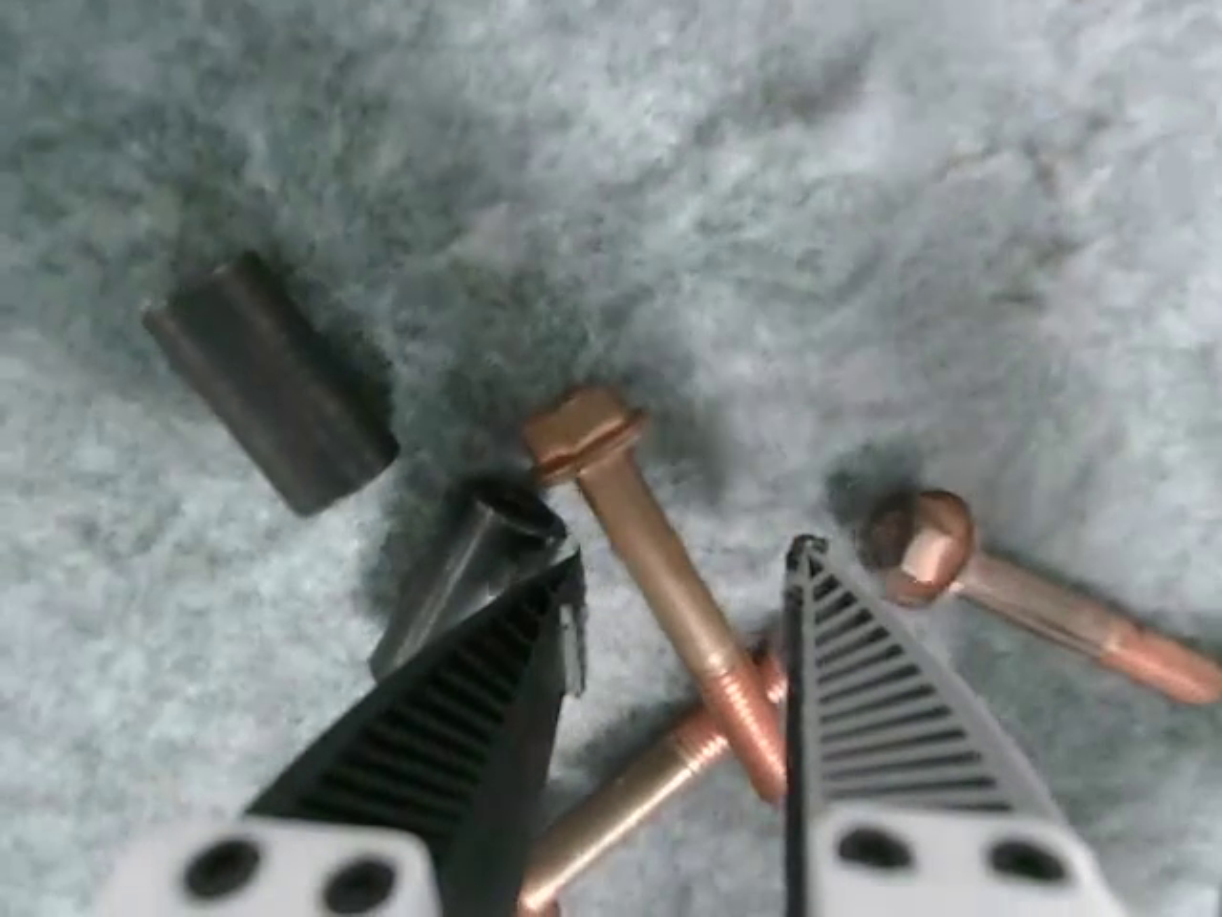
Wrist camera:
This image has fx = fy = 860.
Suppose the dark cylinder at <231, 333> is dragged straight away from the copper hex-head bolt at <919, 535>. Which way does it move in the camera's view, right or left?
left
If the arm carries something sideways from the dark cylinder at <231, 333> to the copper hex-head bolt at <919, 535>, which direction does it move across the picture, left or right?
right
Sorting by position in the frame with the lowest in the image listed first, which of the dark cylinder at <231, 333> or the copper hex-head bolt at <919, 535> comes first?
the copper hex-head bolt
